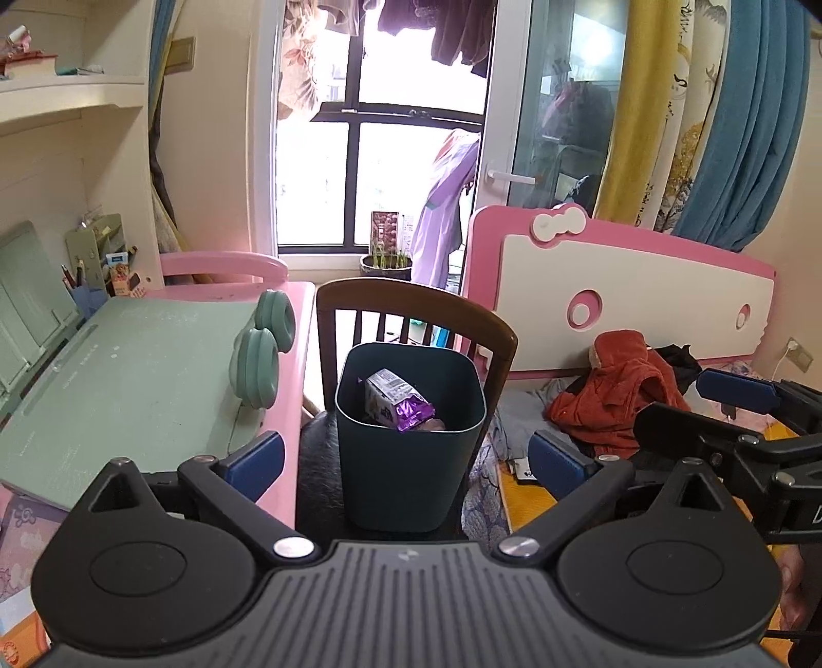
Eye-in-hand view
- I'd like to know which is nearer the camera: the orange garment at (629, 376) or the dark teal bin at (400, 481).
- the dark teal bin
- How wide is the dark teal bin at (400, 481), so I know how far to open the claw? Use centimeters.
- 19.4 centimeters
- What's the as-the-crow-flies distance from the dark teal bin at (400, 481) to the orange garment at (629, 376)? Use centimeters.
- 57.5 centimeters
